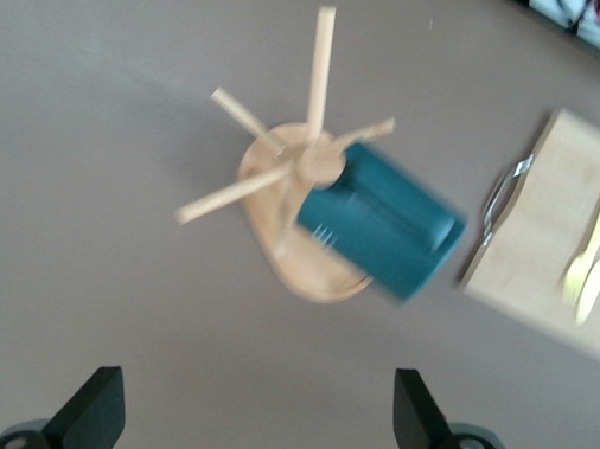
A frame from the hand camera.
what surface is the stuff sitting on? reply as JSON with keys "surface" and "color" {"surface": "plain flat surface", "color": "grey"}
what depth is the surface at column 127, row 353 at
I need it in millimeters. 549 millimeters.
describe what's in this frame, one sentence A blurry top-down view of a wooden mug stand with a teal mug against it, next to a wooden board or tray with a metal handle and gold-coloured cutlery, with black gripper fingers at the bottom edge.
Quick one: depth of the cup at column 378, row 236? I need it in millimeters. 298 millimeters.
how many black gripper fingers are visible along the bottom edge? two gripper fingers
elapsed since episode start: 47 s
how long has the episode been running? The episode has been running for 47 s.
